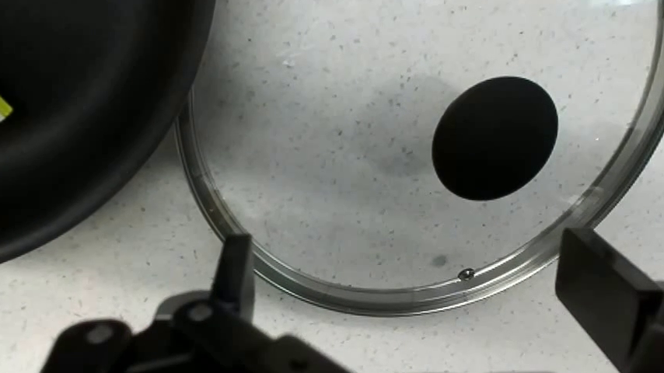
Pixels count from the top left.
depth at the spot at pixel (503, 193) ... 26.5 cm.
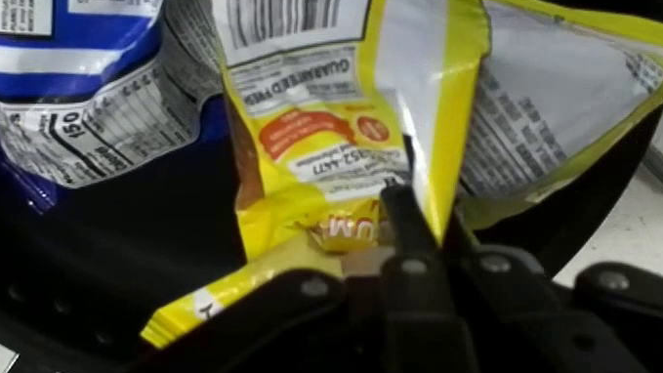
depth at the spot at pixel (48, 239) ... 29.0 cm.
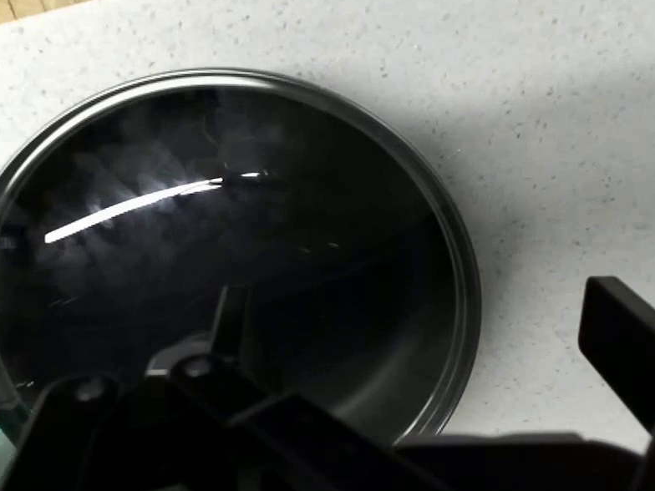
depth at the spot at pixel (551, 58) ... 36.0 cm.
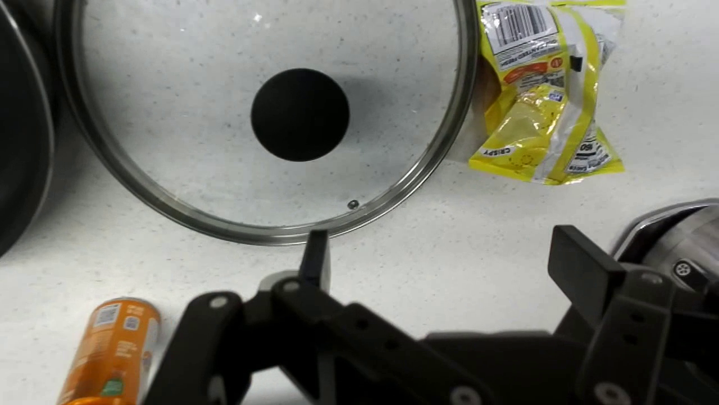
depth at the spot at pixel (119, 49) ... 25.8 cm.
